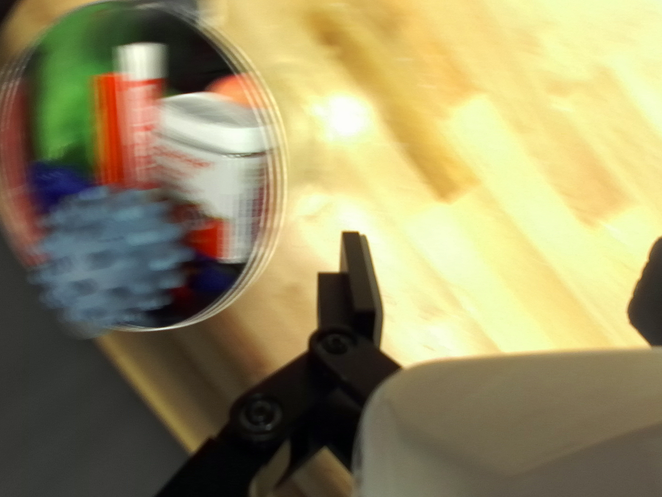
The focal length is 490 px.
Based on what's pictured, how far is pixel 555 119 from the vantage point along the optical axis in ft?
1.181

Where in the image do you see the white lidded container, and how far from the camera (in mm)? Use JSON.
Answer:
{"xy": [218, 147], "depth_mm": 254}

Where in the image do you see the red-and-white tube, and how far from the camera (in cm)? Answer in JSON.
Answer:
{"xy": [139, 116], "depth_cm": 27.5}

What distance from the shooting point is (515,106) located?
0.364 metres

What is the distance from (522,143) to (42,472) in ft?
1.596

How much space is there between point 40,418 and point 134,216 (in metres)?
0.312

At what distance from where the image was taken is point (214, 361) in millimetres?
482

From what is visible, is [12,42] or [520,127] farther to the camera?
[12,42]

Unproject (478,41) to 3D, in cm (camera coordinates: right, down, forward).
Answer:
(10.5, -14.8, 36.0)

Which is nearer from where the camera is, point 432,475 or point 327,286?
point 432,475

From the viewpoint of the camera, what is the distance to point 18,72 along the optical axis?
0.259 m

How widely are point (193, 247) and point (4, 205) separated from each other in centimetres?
34.5

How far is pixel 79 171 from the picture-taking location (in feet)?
1.007

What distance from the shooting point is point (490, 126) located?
14.62 inches

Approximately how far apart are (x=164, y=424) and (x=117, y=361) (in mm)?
87

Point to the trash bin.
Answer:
(275, 182)

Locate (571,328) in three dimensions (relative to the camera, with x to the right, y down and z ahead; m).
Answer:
(0.188, 0.063, 0.394)

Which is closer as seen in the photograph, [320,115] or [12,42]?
[320,115]

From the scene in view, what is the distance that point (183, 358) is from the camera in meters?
0.490

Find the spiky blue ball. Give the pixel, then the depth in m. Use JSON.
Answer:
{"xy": [109, 257], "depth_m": 0.234}

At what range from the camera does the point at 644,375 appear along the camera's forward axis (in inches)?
3.06
